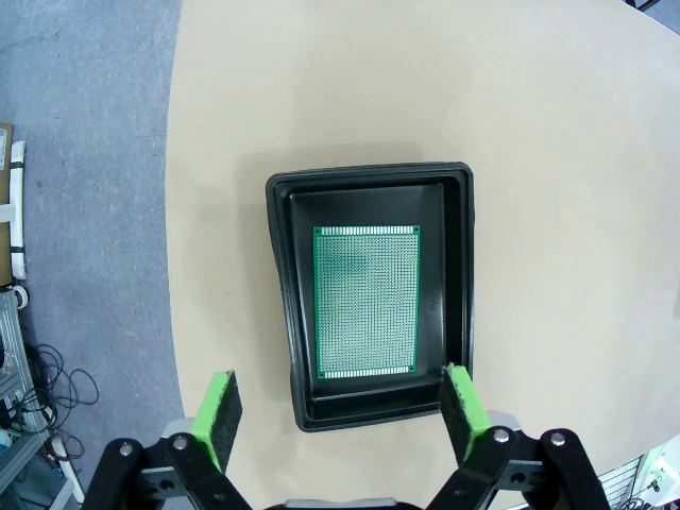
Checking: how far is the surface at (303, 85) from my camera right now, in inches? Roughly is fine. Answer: The camera is 10in from the surface at (303, 85).
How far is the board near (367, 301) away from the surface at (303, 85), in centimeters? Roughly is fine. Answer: They're about 16cm apart.
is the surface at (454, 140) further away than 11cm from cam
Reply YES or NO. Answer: YES.
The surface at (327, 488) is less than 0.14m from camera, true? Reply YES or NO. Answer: NO.
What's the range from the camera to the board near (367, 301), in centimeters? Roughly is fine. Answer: The depth is 28cm.
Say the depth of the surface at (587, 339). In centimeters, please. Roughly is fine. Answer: Around 32cm.
